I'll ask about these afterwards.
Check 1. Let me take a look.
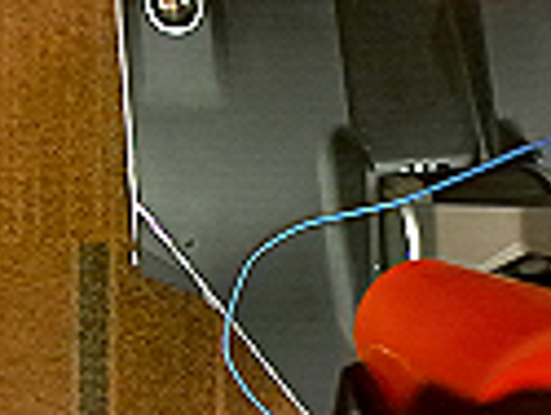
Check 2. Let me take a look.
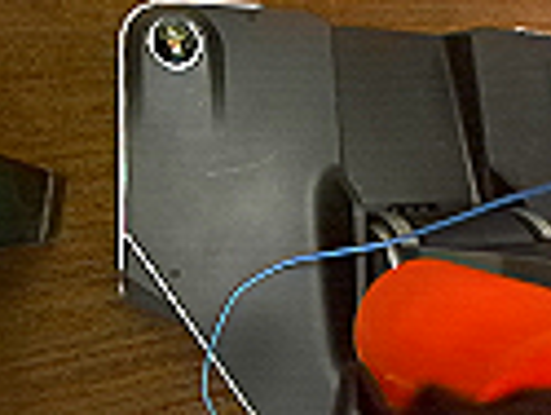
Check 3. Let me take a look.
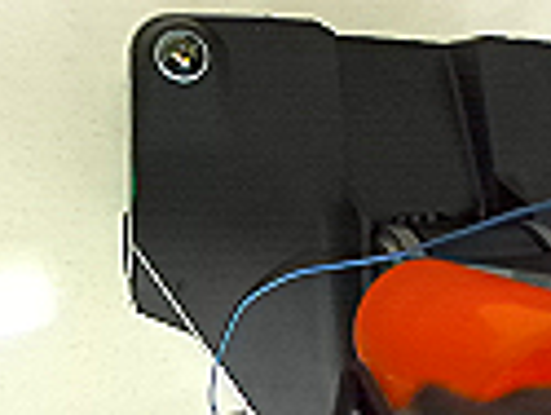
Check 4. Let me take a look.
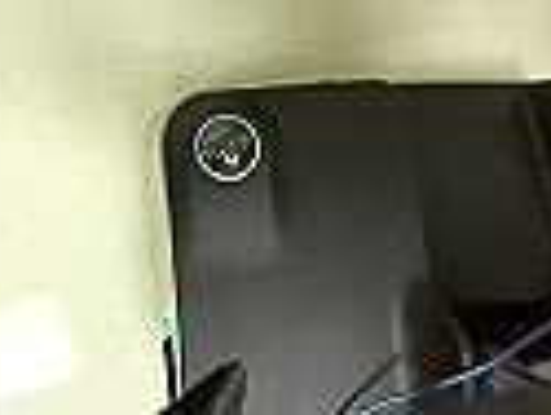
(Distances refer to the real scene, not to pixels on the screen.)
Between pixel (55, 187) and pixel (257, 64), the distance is 13.7 in.
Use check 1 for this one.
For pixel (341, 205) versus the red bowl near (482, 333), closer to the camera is the red bowl near (482, 333).
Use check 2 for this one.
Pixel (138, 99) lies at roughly 16.3 in from the camera.
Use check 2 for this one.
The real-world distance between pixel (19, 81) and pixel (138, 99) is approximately 9.5 in.
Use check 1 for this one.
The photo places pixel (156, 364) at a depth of 27.5 in.
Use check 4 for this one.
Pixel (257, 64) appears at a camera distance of 24.9 in.
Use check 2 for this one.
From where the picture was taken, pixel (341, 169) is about 17.2 in away.
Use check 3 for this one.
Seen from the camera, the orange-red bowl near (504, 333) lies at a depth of 4.2 in.
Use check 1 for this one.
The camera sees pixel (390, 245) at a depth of 14.5 in.
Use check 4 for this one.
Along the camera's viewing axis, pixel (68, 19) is 23.2 in out.
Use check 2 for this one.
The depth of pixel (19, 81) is 21.4 in.
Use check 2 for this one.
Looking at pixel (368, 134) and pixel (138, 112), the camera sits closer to pixel (138, 112).
